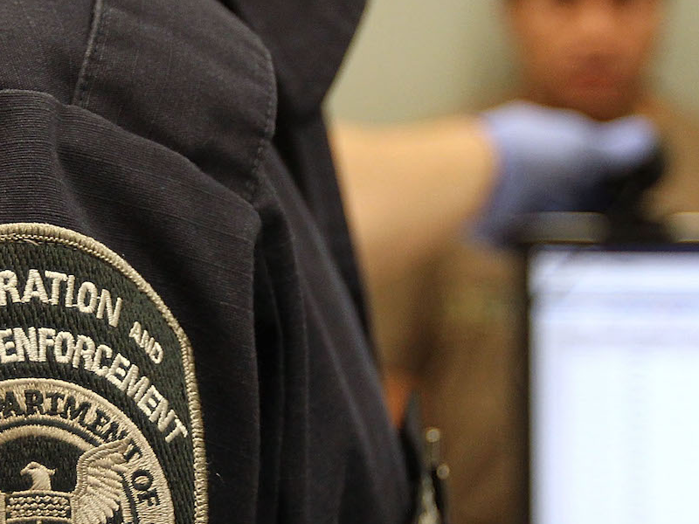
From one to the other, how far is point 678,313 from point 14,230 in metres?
0.74

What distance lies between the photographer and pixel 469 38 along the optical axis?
5.97 ft

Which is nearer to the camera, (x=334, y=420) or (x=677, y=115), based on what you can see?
(x=334, y=420)

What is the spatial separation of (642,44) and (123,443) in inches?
59.6

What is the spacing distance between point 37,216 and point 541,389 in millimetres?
719

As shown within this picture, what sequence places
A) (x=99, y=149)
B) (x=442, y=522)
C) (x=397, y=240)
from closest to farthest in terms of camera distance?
(x=99, y=149)
(x=442, y=522)
(x=397, y=240)

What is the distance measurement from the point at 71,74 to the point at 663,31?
1516mm

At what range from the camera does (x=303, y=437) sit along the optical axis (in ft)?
1.51

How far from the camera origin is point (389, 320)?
157 cm

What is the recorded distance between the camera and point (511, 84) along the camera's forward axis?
181 centimetres

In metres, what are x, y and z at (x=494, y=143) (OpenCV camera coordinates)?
(0.13, -0.11, 1.29)

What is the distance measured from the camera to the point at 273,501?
17.8 inches

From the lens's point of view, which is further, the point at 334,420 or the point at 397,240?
the point at 397,240

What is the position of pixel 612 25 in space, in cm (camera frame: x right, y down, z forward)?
(31, -29, 177)

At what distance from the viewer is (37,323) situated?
361 millimetres

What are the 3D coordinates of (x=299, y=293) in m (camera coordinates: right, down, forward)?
(-0.02, 0.01, 0.46)

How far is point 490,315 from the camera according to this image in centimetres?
155

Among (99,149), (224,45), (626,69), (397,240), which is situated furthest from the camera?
(626,69)

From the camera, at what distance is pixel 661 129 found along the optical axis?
1.79 metres

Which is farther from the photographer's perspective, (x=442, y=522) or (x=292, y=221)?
(x=442, y=522)

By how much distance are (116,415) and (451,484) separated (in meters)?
1.11

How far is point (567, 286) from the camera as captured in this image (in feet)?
3.37

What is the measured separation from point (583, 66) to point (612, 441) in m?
0.81
